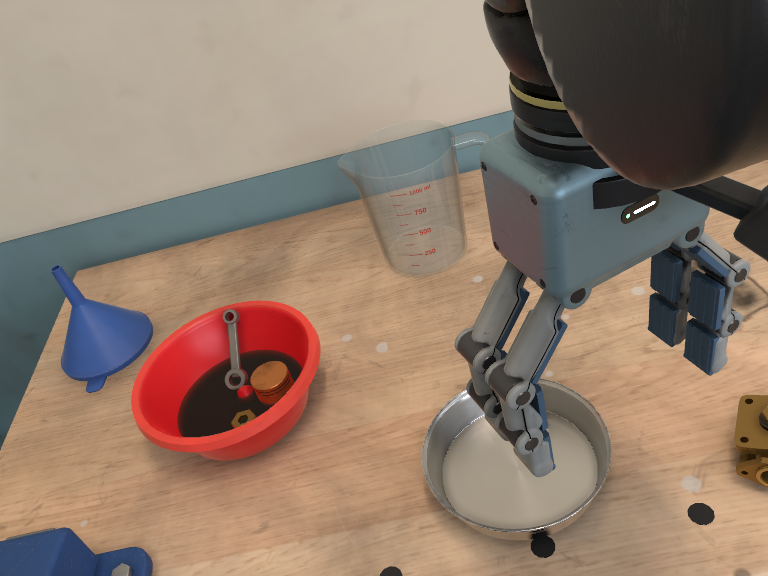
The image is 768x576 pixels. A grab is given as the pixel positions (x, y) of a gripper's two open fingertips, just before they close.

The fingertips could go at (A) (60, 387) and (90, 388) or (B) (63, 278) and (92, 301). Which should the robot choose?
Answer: B

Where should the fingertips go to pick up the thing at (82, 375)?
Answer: [[45, 305], [95, 279]]

